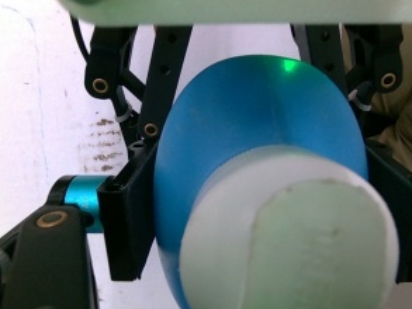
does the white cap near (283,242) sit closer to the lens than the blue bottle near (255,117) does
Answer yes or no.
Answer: Yes.
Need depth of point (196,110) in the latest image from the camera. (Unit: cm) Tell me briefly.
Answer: Looks like 8.0 cm.
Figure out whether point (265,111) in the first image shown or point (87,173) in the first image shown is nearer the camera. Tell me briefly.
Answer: Looks like point (265,111) in the first image shown.
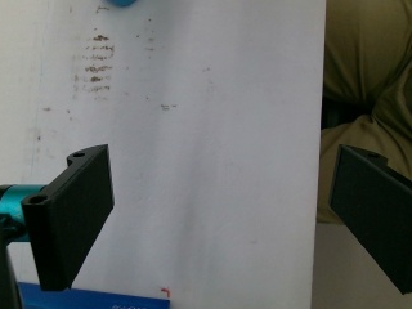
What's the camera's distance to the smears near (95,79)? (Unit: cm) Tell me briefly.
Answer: Its depth is about 29.1 cm.
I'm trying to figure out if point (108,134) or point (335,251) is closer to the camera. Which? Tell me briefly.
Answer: Point (108,134) is nearer.
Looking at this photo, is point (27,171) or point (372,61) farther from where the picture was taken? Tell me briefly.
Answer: Point (372,61) is the more distant one.
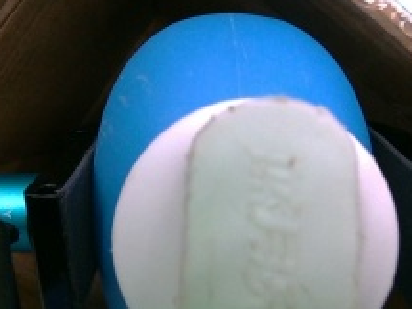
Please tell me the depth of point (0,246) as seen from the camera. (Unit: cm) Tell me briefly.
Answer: The depth is 6.7 cm.
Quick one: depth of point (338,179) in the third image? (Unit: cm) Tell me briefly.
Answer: About 6.0 cm from the camera.
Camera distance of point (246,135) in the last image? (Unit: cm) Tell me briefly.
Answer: 5.9 cm, roughly.
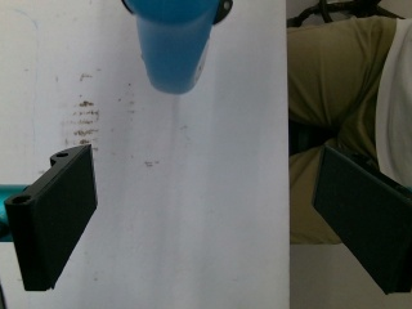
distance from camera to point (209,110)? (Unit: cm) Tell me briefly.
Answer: It's about 32.9 cm away.
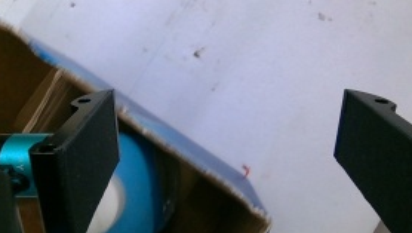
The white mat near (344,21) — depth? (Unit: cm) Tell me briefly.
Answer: Estimated at 35.1 cm.
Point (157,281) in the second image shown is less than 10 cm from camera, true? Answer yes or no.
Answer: No.
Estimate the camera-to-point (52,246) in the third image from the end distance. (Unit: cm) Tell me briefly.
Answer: I'd say 7.8 cm.
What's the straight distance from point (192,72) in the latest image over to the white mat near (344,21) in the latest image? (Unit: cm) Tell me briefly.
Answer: They're about 17.7 cm apart.
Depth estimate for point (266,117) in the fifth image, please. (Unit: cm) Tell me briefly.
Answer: I'd estimate 34.6 cm.
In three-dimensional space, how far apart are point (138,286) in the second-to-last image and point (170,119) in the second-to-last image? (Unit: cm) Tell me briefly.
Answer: It comes to 19.5 cm.
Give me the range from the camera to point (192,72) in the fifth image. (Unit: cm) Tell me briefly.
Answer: Roughly 35.1 cm.
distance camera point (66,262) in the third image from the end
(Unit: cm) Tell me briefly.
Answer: Looks like 7.9 cm.
